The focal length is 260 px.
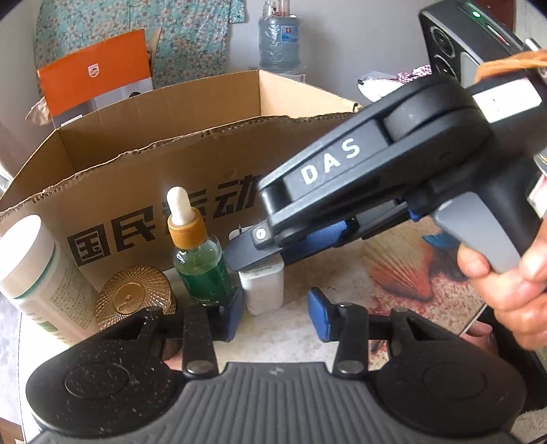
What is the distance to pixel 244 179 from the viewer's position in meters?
0.183

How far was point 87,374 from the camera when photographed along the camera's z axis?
0.046 metres

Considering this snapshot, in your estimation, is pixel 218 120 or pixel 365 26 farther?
pixel 365 26

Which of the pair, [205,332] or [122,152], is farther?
[122,152]

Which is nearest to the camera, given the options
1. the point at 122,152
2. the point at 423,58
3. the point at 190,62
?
the point at 122,152

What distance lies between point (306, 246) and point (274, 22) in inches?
62.41

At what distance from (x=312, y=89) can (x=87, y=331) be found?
0.287m

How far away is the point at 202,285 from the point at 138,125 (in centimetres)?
27.4

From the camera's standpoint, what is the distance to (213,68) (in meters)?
1.377

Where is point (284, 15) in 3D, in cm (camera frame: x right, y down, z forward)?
(5.5, -130.6, 111.9)

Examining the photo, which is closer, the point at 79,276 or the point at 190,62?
the point at 79,276

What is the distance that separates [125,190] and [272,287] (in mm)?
114

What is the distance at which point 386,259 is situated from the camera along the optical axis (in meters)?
0.217

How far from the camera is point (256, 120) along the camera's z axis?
0.509 ft

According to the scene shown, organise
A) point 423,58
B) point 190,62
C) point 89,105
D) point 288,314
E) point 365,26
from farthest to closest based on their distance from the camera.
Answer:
point 423,58, point 365,26, point 190,62, point 89,105, point 288,314

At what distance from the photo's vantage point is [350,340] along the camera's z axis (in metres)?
0.073

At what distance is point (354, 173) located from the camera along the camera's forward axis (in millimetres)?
68

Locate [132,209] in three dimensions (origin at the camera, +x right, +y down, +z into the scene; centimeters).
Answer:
(-9.7, -1.6, 15.5)

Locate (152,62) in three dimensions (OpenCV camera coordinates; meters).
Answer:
(-0.484, -0.675, 0.757)

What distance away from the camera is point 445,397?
0.136 ft

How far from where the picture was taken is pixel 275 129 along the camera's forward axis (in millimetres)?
165

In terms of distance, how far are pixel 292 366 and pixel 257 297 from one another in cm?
10.3

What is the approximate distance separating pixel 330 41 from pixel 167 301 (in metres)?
2.080
